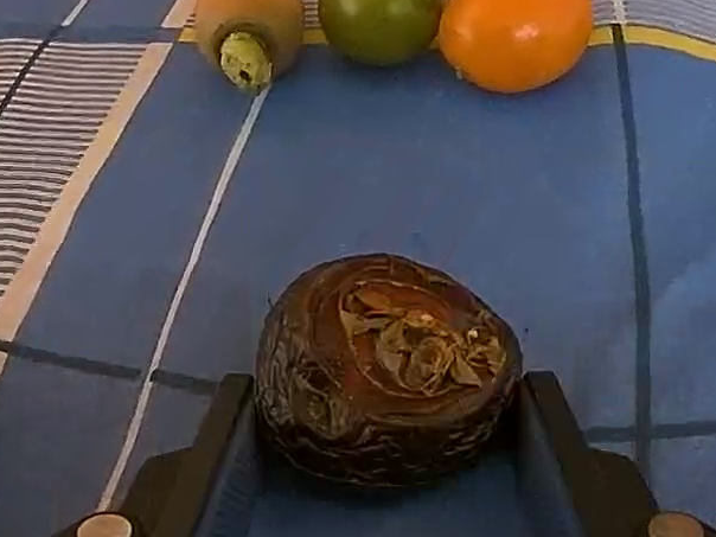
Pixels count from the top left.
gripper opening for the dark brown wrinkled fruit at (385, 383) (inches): 1.6
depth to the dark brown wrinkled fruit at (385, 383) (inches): 4.1
